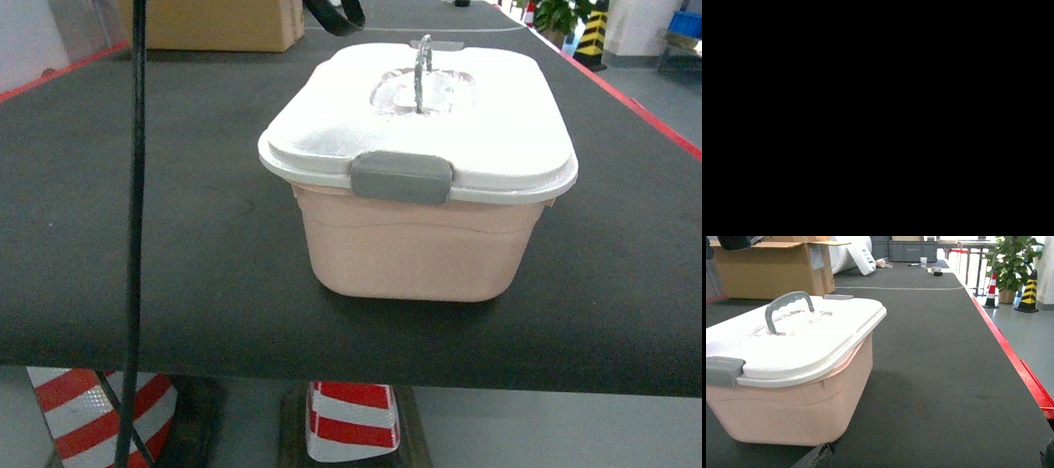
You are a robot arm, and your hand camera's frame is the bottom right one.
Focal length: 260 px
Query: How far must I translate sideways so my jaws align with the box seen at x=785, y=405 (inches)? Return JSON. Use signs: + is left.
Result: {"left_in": 7.1}
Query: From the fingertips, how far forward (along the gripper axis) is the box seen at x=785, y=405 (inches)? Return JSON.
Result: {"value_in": 8.4}
